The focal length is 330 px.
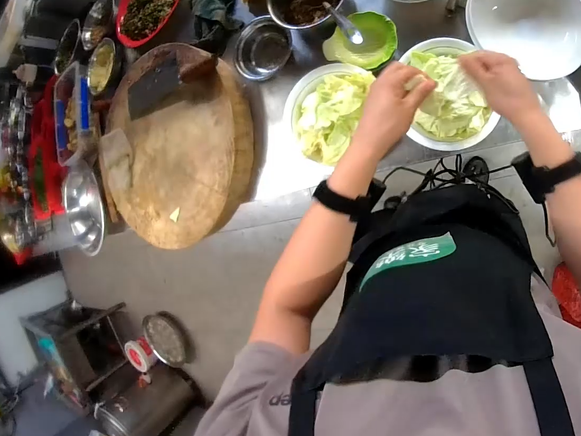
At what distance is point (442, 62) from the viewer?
1.489 feet

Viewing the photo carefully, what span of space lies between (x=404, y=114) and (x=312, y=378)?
29.7cm

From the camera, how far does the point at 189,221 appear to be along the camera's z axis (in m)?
0.710

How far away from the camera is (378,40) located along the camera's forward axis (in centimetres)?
52.5

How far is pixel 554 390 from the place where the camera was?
14.0 cm

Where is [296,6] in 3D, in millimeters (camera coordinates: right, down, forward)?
(-17, -420, 564)

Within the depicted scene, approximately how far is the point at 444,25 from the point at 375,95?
347mm

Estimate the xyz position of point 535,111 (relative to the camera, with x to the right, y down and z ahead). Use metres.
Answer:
(0.272, -0.121, 0.276)

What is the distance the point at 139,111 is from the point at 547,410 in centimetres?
90.3

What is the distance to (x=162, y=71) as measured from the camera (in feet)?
2.188

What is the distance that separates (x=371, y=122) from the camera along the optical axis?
34.8 centimetres

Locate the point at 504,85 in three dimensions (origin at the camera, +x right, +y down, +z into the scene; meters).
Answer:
(0.235, -0.153, 0.287)

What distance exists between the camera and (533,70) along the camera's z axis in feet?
1.305

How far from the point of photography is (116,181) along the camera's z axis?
31.33 inches

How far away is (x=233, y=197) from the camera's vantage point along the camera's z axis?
0.706 m

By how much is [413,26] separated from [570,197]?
0.471m
